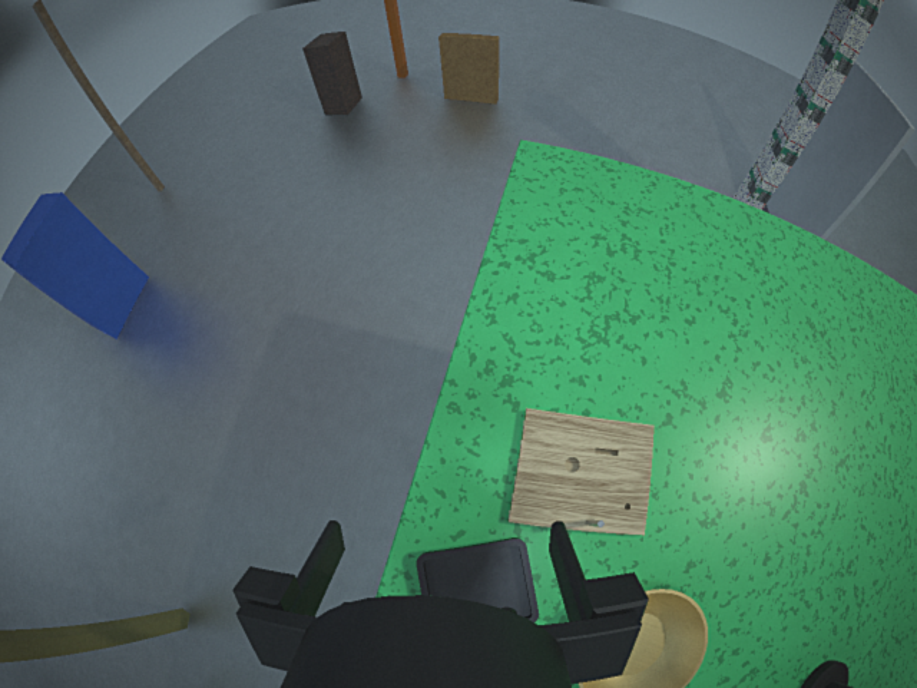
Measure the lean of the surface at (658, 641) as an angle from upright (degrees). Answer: Approximately 88 degrees
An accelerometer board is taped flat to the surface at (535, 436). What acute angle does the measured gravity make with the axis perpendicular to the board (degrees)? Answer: Approximately 0 degrees
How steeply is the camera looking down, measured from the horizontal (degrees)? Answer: Approximately 66 degrees
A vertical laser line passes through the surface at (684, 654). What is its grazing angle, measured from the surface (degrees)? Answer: Approximately 38 degrees
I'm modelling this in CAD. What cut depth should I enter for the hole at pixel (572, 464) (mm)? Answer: Approximately 6 millimeters
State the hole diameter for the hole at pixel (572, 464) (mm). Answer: Approximately 14 millimeters
